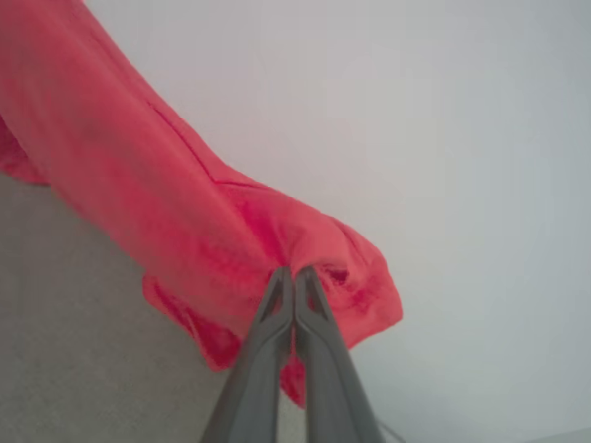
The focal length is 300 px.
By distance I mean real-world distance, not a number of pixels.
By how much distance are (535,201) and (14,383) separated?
410 millimetres

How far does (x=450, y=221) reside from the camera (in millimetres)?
270

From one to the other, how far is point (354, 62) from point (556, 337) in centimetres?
32.3

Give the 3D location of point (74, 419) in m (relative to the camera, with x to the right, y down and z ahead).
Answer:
(-0.144, 0.130, 0.188)

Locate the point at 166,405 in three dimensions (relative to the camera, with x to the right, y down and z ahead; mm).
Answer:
(-96, 138, 221)

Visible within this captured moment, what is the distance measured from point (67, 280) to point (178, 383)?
0.129 meters

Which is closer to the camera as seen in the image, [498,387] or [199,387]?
[199,387]

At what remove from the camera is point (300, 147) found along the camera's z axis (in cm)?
27.8

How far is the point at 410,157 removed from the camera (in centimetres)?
25.3

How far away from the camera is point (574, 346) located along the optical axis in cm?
29.5

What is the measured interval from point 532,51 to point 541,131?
0.062 meters

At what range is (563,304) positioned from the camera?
0.277 meters

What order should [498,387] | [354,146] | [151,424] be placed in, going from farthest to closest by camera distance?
[498,387]
[354,146]
[151,424]

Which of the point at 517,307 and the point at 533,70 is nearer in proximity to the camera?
the point at 533,70

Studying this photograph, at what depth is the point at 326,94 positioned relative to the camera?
0.247 m

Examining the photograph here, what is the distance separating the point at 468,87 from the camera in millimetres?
247

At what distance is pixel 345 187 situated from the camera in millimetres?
285

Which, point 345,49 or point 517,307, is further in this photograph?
point 517,307

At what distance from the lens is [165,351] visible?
24.8 cm

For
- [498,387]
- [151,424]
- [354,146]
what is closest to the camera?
[151,424]

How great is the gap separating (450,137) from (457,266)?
123mm

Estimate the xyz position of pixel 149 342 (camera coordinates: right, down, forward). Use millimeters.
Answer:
(-121, 101, 247)

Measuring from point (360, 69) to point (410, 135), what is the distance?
0.212 ft
